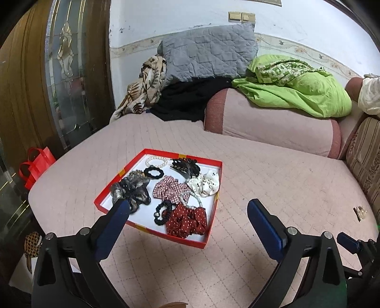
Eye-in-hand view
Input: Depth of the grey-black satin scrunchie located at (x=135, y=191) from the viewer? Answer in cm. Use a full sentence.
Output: Looking through the camera, the grey-black satin scrunchie located at (x=135, y=191) is about 30 centimetres away.
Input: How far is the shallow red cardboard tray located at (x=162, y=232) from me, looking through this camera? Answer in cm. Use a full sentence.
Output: The distance between the lens and the shallow red cardboard tray located at (x=162, y=232) is 26 centimetres.
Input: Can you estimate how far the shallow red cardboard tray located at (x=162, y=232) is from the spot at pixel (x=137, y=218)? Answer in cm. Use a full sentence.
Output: The real-world distance between the spot at pixel (x=137, y=218) and the shallow red cardboard tray located at (x=162, y=232) is approximately 7 centimetres.
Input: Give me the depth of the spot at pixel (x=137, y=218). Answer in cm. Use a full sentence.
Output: The camera is separated from the spot at pixel (x=137, y=218) by 29 centimetres.
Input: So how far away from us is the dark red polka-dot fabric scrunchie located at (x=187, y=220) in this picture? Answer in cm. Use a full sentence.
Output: Measured from the camera, the dark red polka-dot fabric scrunchie located at (x=187, y=220) is 25 centimetres away.
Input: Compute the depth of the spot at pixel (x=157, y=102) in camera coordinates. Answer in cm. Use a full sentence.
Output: The camera sees the spot at pixel (x=157, y=102) at a depth of 84 centimetres.
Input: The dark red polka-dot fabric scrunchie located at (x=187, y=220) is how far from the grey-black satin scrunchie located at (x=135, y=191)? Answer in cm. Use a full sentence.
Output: distance from the grey-black satin scrunchie located at (x=135, y=191) to the dark red polka-dot fabric scrunchie located at (x=187, y=220) is roughly 13 centimetres
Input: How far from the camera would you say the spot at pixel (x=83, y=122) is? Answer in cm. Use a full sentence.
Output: In camera coordinates, the spot at pixel (x=83, y=122) has a depth of 89 centimetres.
